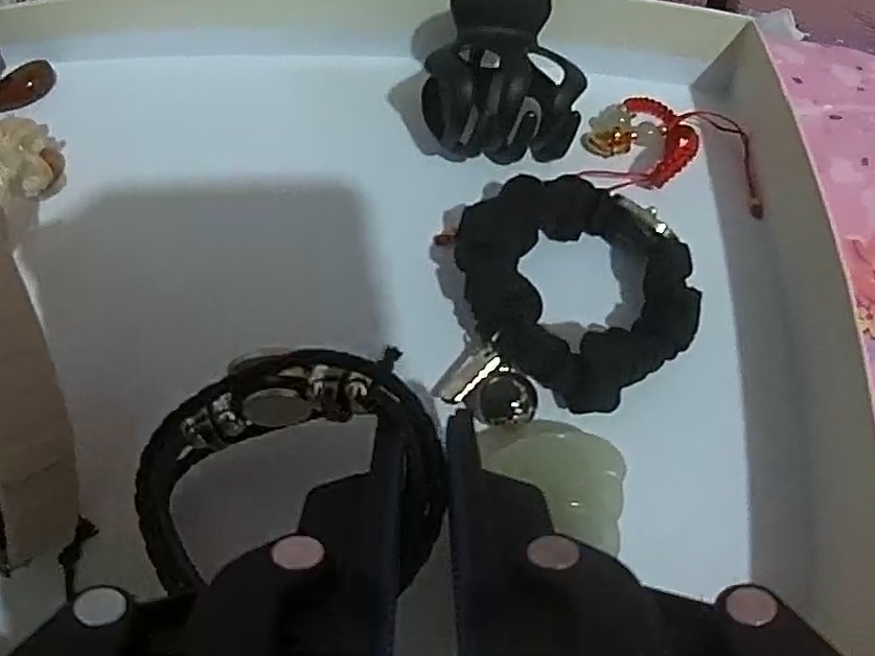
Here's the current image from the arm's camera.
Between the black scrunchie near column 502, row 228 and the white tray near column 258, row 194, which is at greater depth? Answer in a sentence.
The white tray is further away.
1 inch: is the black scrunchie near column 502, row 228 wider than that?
Yes
